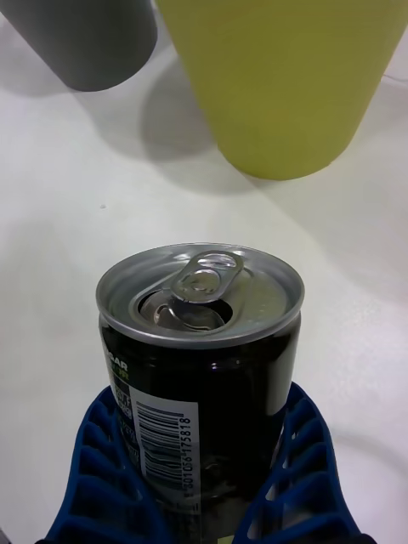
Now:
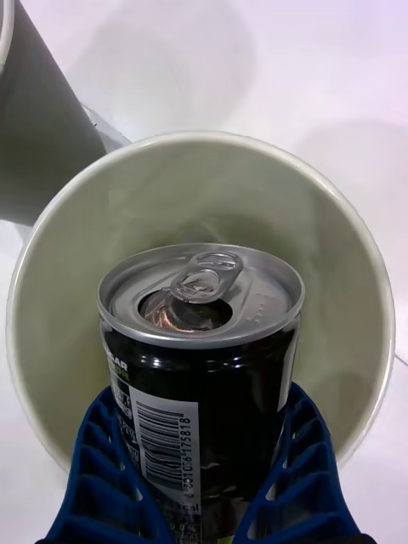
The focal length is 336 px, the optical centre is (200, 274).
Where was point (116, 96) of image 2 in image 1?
out of view
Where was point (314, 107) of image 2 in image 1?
out of view
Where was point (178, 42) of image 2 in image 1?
out of view
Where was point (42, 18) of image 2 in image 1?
out of view
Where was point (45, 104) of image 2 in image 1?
out of view
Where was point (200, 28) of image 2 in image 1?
out of view
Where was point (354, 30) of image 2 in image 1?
out of view
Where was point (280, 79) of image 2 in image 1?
out of view
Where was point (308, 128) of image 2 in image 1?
out of view
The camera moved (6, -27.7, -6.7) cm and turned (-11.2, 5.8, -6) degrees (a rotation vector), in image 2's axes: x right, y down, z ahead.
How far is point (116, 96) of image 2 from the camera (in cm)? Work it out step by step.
Match in image 1: out of view, so can't triangulate
Depth ≈ 43.7 cm
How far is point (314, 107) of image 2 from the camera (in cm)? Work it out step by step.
Match in image 1: out of view, so can't triangulate
Depth ≈ 40.8 cm
